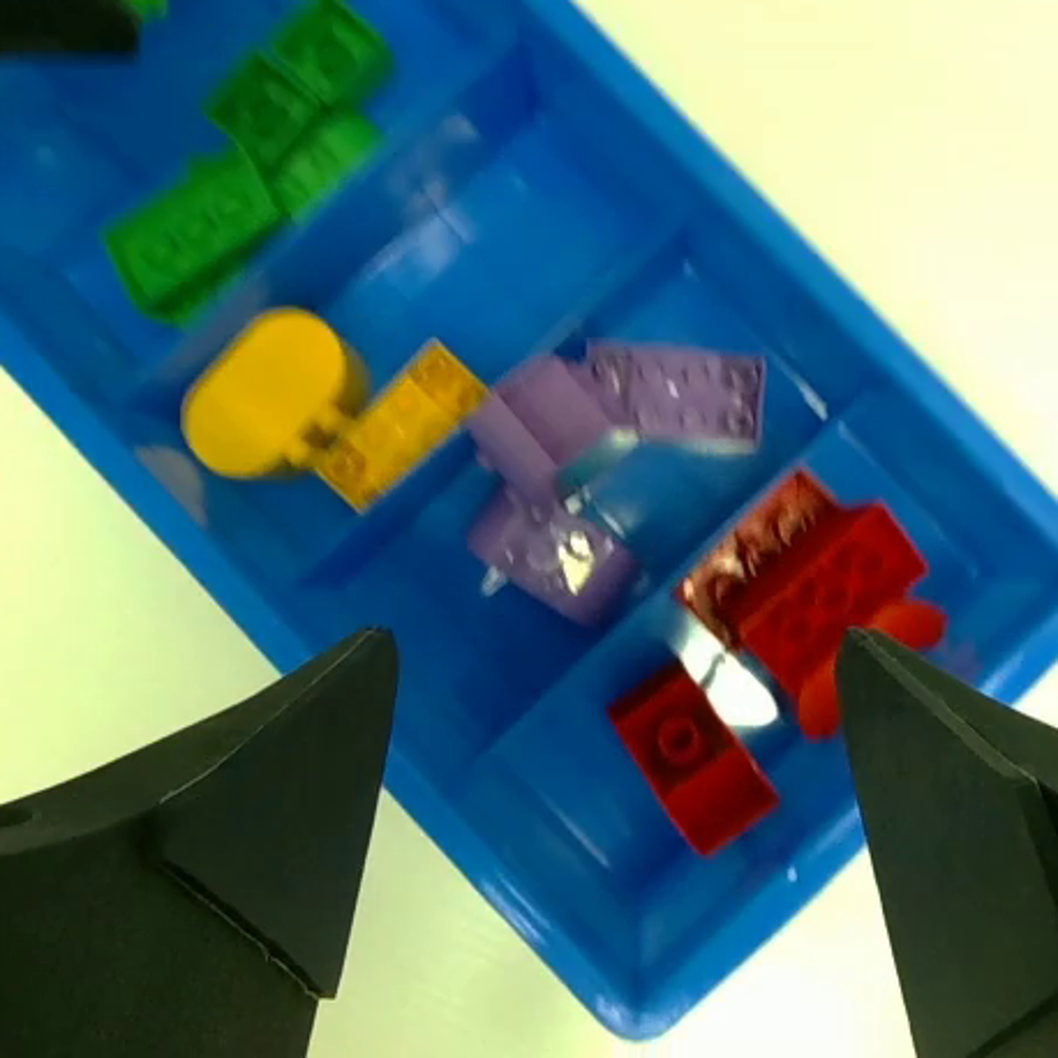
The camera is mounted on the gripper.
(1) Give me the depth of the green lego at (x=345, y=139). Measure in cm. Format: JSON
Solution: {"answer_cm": 32.8}
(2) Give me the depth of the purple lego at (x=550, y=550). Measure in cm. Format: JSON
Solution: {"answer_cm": 31.9}
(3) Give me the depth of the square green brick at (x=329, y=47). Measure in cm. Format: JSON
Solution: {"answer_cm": 33.0}
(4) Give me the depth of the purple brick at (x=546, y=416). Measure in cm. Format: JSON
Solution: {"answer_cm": 28.0}
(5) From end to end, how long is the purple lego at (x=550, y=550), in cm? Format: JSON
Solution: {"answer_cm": 5.7}
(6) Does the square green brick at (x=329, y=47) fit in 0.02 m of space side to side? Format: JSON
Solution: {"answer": false}
